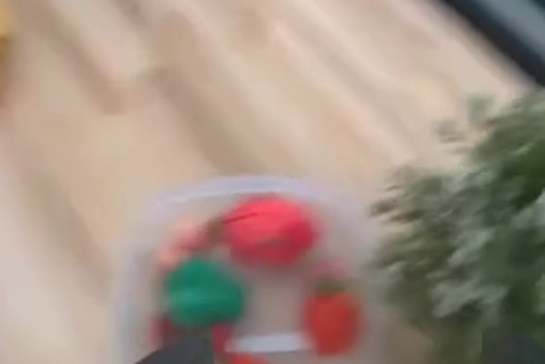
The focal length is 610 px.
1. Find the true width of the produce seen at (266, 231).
About 6.4 cm.
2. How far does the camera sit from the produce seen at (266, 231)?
About 40.5 cm.
